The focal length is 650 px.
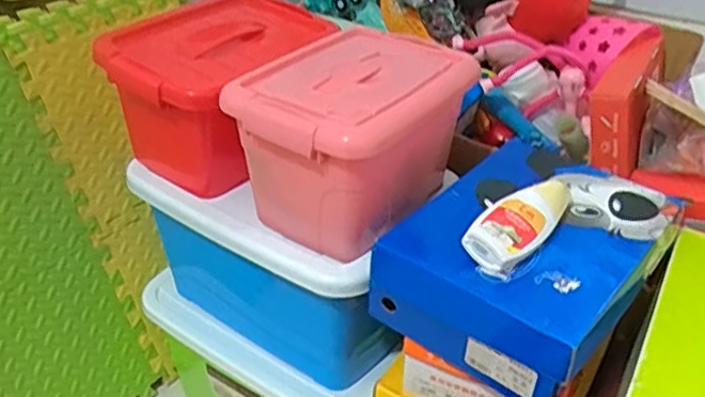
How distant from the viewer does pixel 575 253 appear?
630mm

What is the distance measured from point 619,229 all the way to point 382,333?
353mm

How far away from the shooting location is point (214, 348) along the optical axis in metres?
0.922

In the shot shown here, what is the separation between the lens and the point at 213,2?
85.5cm

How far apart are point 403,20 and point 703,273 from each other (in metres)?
0.577

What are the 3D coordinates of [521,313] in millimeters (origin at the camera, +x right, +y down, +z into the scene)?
(147, 100, 562)

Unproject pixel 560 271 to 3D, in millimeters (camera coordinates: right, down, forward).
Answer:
(194, 68, 603)

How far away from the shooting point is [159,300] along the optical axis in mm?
964

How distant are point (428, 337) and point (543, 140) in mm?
412

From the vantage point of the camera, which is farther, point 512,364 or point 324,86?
point 324,86

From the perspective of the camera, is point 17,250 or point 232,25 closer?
point 232,25

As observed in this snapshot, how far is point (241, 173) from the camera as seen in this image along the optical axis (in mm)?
794

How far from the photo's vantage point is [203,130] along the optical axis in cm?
74.1

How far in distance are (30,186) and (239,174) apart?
0.337m

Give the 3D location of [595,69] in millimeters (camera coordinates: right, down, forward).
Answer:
(337, -178, 895)

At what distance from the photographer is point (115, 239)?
3.324 feet

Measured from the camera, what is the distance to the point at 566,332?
0.530 m

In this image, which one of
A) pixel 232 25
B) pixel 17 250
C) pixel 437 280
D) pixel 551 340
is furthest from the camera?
pixel 17 250

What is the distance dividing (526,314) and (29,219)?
71.2 cm

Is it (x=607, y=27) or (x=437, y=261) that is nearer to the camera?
(x=437, y=261)

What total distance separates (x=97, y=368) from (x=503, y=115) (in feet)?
2.406

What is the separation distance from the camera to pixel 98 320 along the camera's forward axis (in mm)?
1012

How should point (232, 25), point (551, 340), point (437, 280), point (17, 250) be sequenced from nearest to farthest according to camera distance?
point (551, 340)
point (437, 280)
point (232, 25)
point (17, 250)
